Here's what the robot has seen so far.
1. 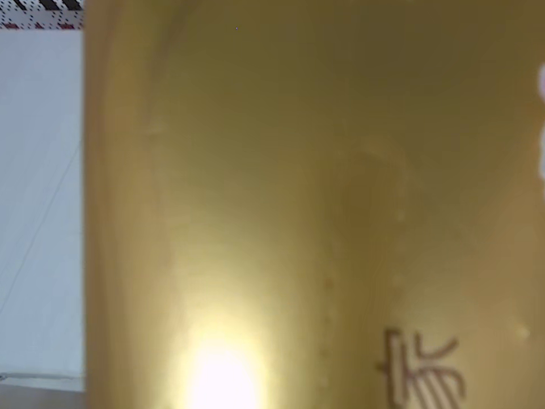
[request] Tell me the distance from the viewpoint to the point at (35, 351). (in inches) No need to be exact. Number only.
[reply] 7
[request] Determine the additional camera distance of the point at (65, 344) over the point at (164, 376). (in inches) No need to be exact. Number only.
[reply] 5
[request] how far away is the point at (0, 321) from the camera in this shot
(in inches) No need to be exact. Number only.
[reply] 8
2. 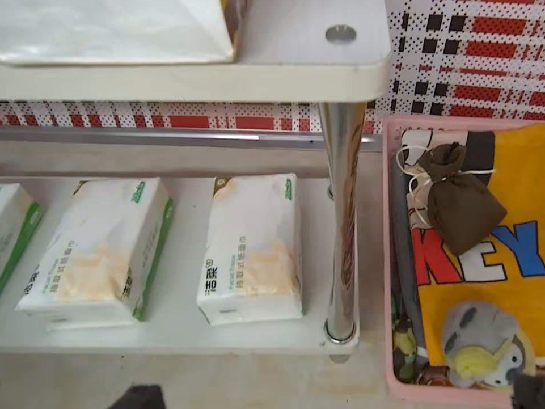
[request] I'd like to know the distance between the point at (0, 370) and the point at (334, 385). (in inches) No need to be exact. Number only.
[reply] 14
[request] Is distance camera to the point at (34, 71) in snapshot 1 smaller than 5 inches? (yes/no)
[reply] No.
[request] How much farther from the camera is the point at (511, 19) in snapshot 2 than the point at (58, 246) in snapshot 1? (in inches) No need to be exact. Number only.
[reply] 10
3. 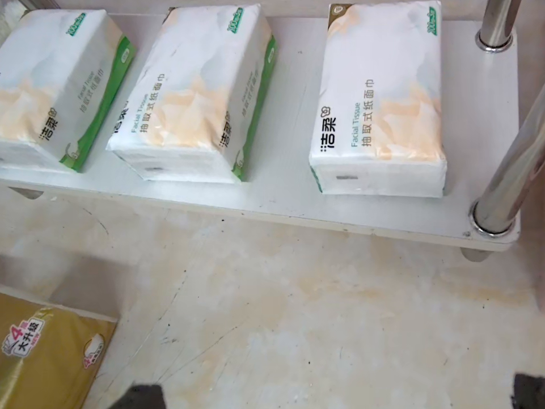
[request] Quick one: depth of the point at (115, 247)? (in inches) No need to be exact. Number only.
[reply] 16
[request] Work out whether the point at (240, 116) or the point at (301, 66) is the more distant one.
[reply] point at (301, 66)
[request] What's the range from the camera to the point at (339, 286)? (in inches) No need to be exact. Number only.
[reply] 13
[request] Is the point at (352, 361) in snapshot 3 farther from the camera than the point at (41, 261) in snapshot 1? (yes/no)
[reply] Yes.
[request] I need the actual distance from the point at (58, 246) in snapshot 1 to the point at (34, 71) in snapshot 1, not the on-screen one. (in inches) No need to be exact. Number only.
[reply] 5
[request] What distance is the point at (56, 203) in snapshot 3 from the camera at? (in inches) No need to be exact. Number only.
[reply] 18
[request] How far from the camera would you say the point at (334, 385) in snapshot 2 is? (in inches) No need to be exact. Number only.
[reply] 16
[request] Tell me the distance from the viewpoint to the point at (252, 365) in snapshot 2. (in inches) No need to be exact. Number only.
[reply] 17
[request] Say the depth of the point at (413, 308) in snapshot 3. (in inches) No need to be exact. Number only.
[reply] 12
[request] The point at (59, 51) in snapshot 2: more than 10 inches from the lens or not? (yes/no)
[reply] No.
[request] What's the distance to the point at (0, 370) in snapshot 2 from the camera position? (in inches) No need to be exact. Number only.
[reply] 19
